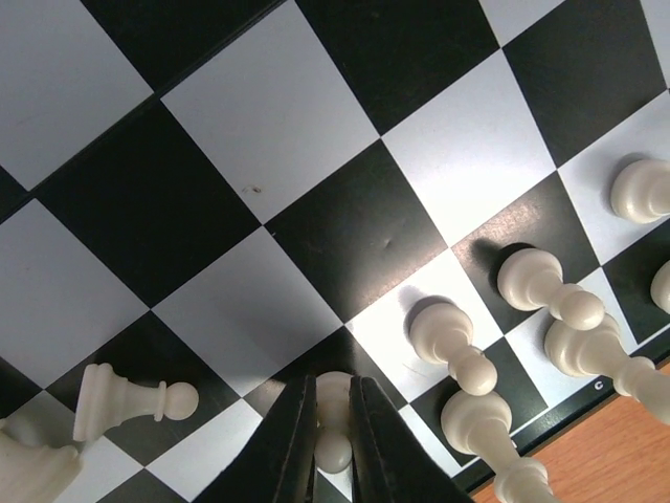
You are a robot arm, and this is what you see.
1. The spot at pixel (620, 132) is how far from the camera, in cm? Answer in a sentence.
In this image, the depth of the spot at pixel (620, 132) is roughly 10 cm.
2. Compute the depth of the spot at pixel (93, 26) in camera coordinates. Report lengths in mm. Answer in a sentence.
From where the picture was taken, the spot at pixel (93, 26) is about 73 mm away.
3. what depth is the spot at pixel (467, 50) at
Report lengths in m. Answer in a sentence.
Relative to the camera, the spot at pixel (467, 50) sits at a depth of 0.09 m.
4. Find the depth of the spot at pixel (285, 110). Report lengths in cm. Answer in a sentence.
From where the picture was taken, the spot at pixel (285, 110) is about 8 cm away.
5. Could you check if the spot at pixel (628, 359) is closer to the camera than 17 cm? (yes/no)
yes
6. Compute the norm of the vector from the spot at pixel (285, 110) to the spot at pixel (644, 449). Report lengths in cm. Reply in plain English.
Straight-line distance, the spot at pixel (285, 110) to the spot at pixel (644, 449): 19 cm.
